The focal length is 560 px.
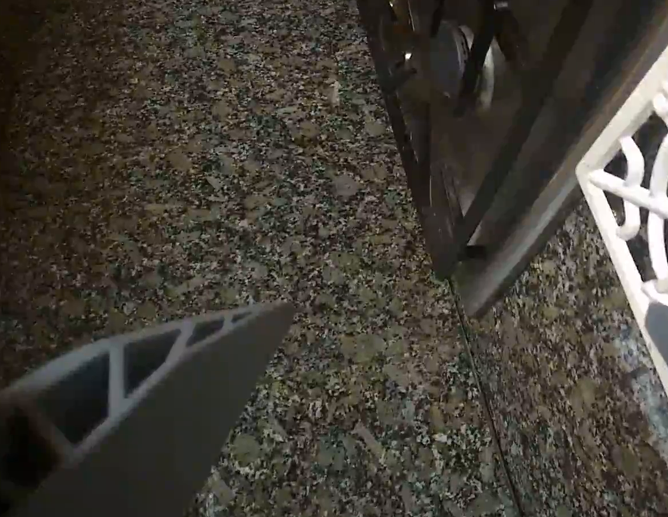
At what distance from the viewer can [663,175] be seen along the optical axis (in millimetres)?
192

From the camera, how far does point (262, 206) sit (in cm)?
57.0

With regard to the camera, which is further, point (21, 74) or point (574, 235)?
point (21, 74)

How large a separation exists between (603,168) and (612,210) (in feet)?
0.07

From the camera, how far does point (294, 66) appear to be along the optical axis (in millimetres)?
658

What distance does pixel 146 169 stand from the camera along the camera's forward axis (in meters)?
0.58

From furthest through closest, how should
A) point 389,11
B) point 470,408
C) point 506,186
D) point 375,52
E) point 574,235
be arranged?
point 375,52 → point 389,11 → point 470,408 → point 506,186 → point 574,235

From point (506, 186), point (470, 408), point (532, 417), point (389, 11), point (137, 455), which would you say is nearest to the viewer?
point (137, 455)

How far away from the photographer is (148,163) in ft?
1.92

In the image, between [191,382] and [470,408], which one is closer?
[191,382]

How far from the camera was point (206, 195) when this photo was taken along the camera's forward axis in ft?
1.88

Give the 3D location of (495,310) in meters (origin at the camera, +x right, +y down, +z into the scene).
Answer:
(0.125, 0.045, 0.435)

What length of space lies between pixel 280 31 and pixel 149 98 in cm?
18.0

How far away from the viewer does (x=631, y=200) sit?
211mm

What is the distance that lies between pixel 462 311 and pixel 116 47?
0.50 meters

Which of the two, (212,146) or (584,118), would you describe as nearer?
(584,118)

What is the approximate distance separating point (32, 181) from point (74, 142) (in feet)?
0.19

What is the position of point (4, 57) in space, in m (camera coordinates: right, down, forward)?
(-0.388, -0.221, 0.639)

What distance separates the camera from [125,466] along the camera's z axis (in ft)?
0.27

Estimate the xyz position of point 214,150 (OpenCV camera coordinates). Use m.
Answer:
(-0.126, -0.109, 0.597)

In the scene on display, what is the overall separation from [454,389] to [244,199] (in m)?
0.27

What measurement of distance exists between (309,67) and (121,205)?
0.858 feet

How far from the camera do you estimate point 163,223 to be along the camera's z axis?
556 millimetres
